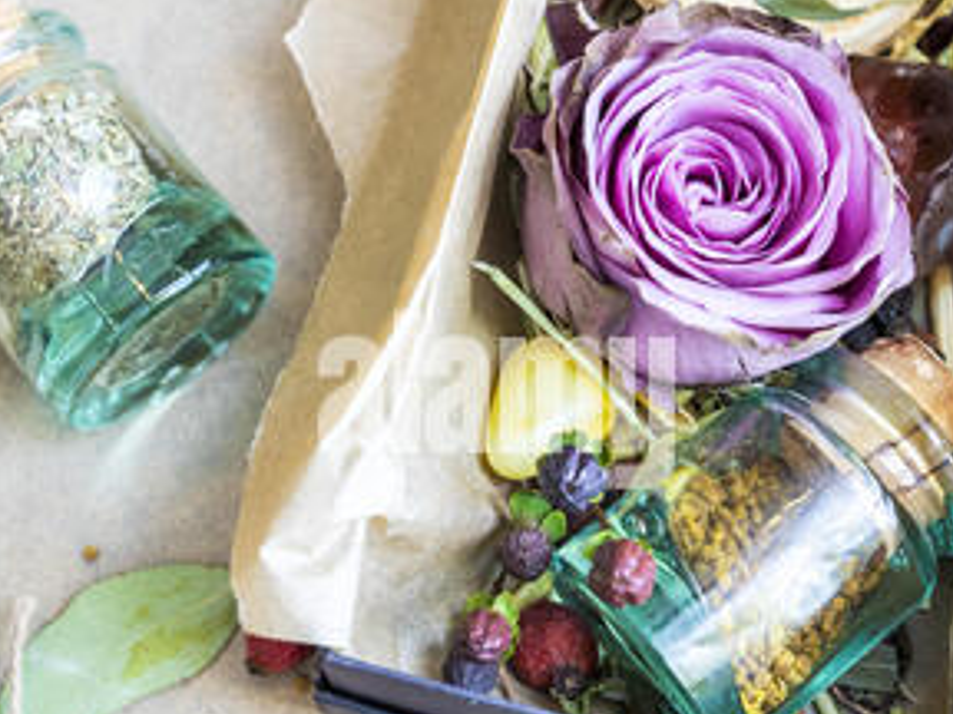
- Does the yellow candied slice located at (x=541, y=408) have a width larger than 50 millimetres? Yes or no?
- No.
